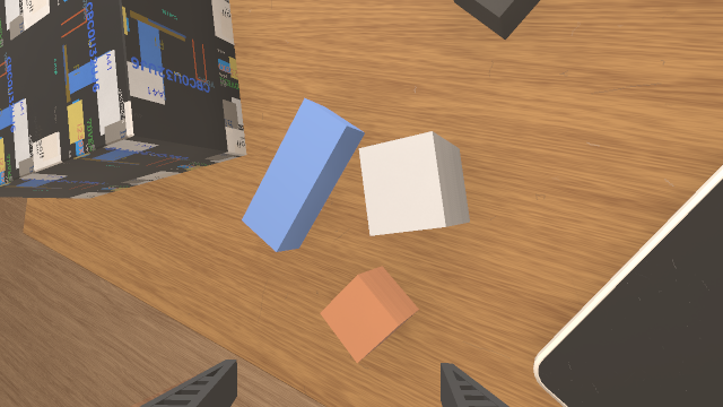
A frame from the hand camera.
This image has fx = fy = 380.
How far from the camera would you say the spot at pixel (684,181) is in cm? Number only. 15.8
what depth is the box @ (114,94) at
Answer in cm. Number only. 19.9
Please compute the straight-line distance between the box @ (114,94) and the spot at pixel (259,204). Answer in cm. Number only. 9.4
